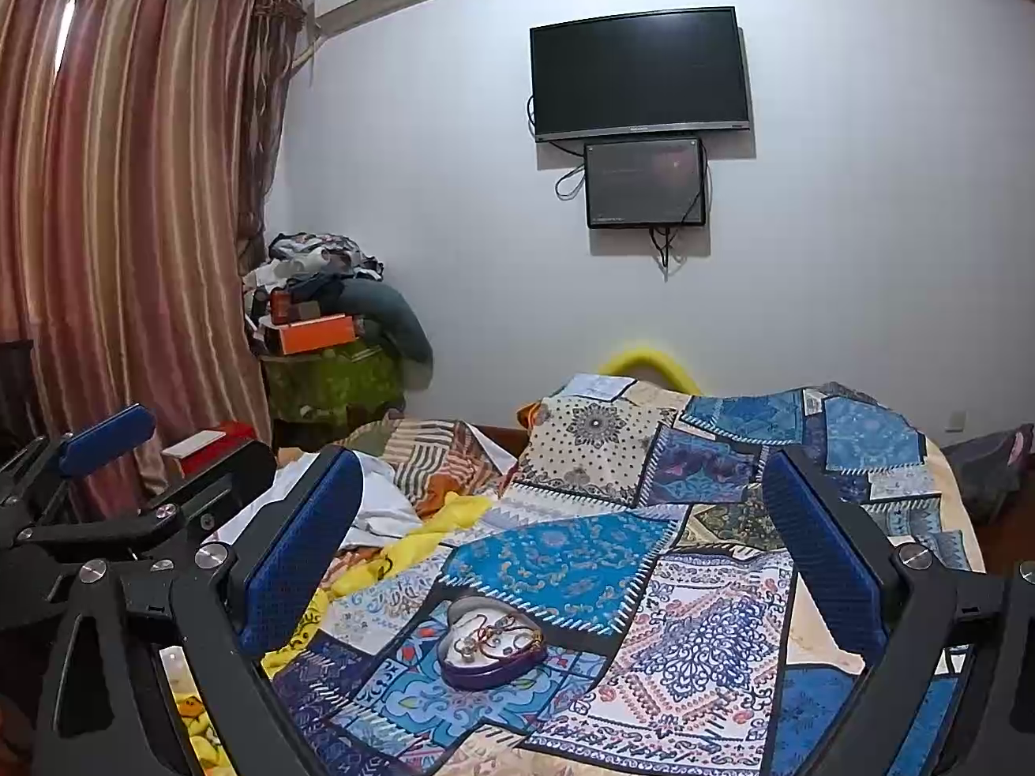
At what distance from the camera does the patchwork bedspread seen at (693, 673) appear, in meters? 0.303 m
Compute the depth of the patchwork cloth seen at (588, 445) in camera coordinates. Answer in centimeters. 83.3 cm
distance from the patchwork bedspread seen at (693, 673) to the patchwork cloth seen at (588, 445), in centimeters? 53.6 cm
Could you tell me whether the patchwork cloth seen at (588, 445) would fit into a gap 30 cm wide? Yes
